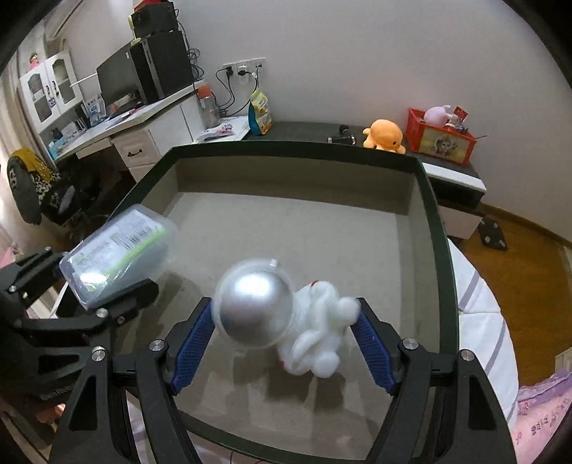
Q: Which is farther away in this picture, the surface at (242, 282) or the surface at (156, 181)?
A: surface at (156, 181)
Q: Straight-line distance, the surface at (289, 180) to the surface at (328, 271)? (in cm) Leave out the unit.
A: 10.3
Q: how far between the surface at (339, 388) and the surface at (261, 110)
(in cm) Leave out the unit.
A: 110.7
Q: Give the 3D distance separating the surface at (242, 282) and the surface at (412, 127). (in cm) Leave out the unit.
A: 109.5
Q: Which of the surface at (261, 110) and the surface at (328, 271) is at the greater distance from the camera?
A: surface at (261, 110)
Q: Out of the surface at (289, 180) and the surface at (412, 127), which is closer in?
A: surface at (289, 180)
